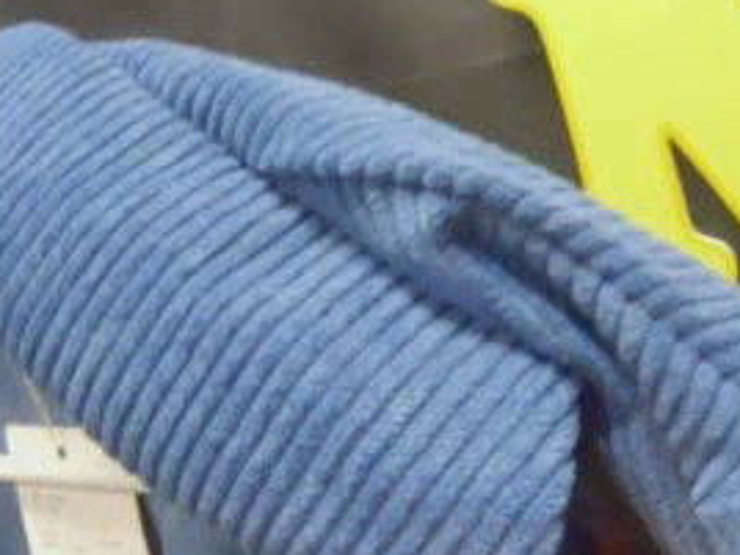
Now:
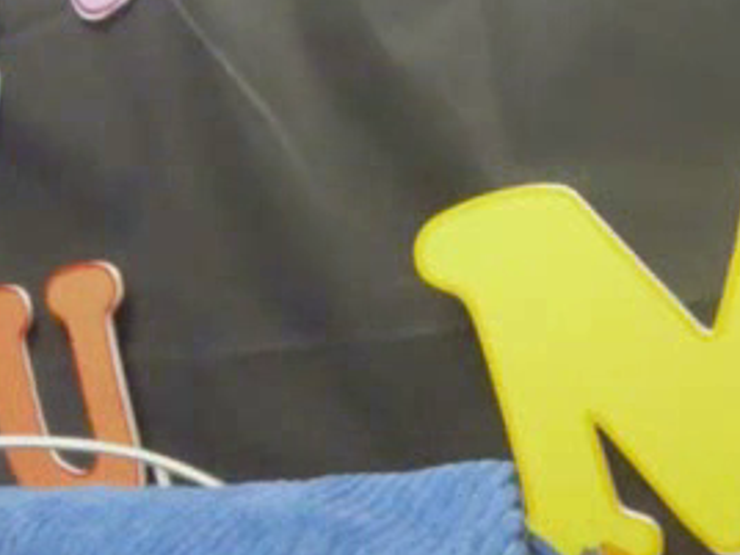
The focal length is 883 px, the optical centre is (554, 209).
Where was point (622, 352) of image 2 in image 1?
[695, 57]
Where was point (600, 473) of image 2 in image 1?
[673, 192]
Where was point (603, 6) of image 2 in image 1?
out of view
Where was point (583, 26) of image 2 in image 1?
out of view
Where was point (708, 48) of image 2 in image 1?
out of view
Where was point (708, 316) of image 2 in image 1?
out of view
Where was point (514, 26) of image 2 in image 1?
out of view
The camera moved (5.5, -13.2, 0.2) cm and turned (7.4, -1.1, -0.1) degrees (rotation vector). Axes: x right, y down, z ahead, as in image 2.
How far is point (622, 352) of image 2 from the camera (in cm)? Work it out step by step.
Same point in image 1: (695, 57)
Lens distortion: too large to triangulate
Estimated depth: about 52.8 cm
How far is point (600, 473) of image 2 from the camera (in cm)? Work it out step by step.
Same point in image 1: (673, 192)
Lens distortion: too large to triangulate
Estimated depth: about 54.0 cm
